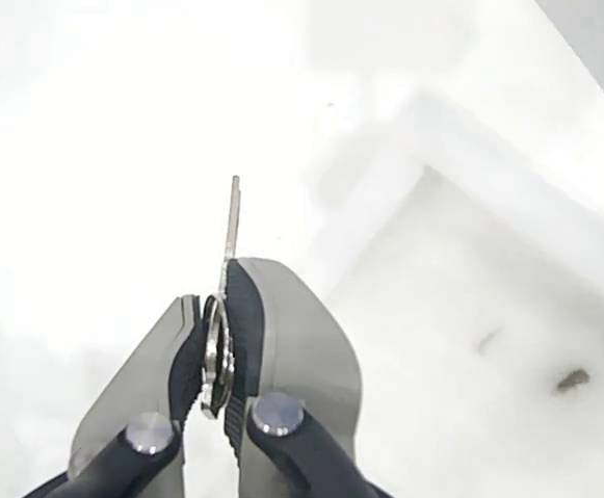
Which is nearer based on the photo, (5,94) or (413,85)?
(413,85)

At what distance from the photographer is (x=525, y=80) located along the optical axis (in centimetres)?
22.4

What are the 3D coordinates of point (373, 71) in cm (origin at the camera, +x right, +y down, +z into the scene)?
(3.1, -8.0, 23.5)

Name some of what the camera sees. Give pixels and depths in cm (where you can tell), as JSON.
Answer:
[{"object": "small silver key", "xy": [232, 236]}, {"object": "shallow white tray", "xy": [518, 225], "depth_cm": 22.0}]

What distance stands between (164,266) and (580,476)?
0.724 ft

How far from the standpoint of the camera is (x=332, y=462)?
7.5 cm

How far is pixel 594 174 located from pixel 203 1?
19.4 cm

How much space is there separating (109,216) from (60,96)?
0.238 feet

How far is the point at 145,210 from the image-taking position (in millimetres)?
262

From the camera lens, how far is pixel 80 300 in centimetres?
27.4

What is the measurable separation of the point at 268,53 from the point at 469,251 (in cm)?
13.0

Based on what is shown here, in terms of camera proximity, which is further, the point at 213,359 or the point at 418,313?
the point at 418,313

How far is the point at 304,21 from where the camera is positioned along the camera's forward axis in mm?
240

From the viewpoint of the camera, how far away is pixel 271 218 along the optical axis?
0.818 feet

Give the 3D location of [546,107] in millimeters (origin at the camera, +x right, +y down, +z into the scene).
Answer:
(100, -58, 222)

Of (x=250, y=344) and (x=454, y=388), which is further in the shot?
(x=454, y=388)

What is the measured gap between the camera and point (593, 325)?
0.21 m

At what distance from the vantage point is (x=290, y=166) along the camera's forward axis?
0.25 meters
